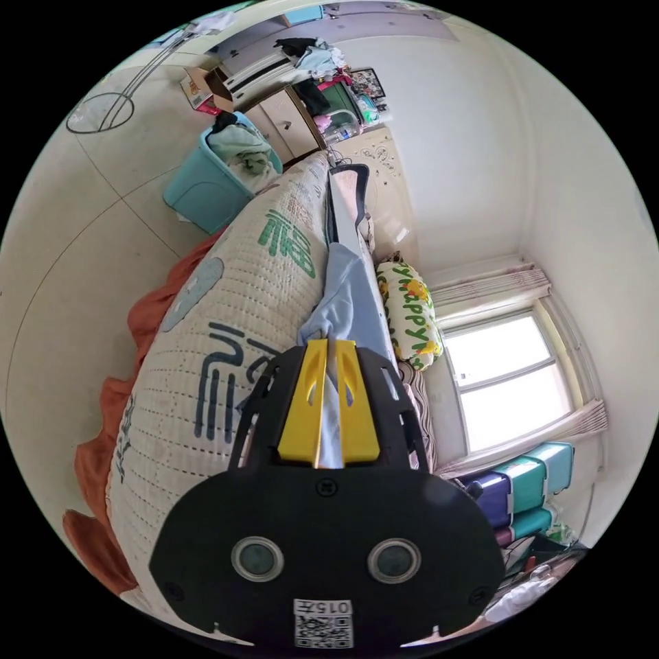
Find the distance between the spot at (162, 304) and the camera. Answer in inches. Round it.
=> approximately 11in
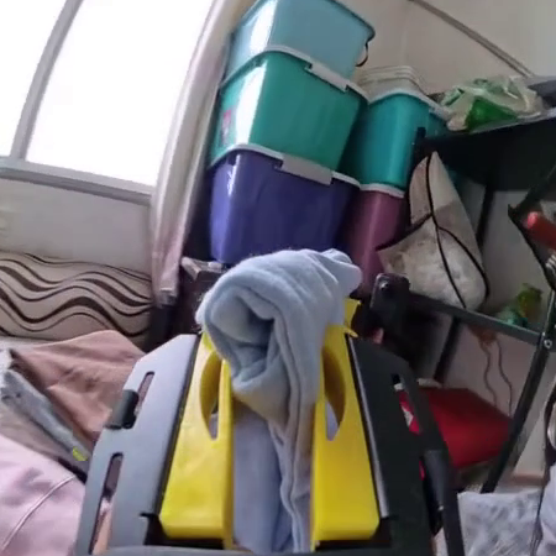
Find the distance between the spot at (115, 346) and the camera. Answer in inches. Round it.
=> approximately 33in
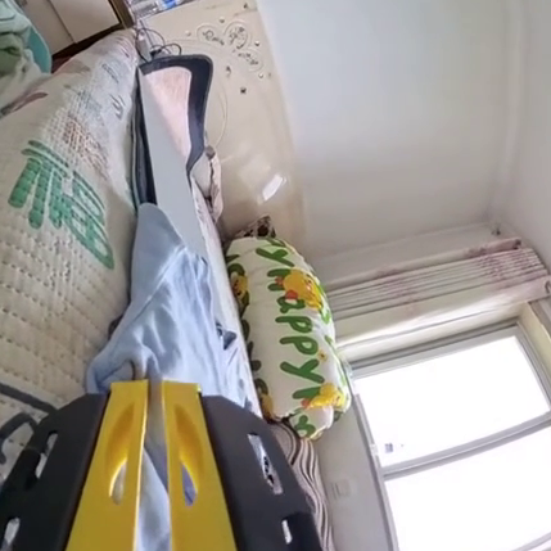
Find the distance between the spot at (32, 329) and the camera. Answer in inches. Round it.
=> approximately 6in
